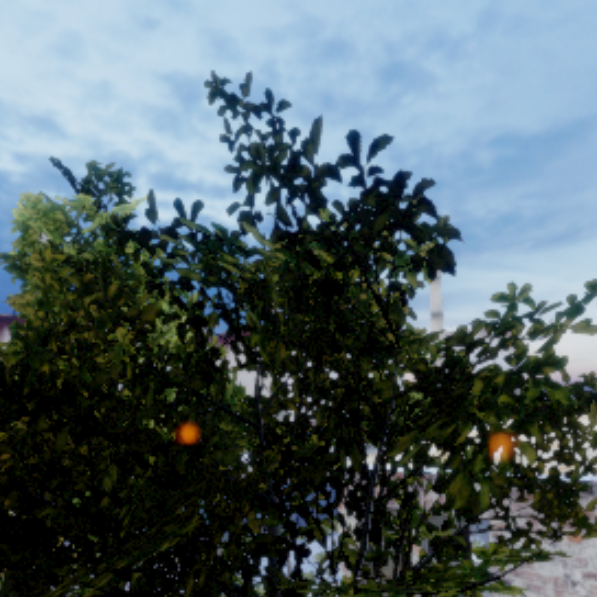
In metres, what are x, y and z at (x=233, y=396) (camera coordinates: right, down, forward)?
(-1.30, 2.10, 14.23)

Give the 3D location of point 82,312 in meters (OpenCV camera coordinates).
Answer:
(-2.09, 0.21, 7.02)

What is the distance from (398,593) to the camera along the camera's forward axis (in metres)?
3.89

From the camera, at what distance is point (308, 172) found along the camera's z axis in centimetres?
386

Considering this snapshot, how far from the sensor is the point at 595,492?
9.15 m

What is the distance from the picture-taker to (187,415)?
14.1 ft

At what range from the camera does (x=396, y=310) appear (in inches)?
272

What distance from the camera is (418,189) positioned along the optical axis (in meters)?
4.15

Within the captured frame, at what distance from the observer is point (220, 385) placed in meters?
7.87

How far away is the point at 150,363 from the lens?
23.4 feet

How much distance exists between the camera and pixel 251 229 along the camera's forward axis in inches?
184

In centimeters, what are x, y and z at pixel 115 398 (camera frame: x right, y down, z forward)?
(-105, 61, 403)
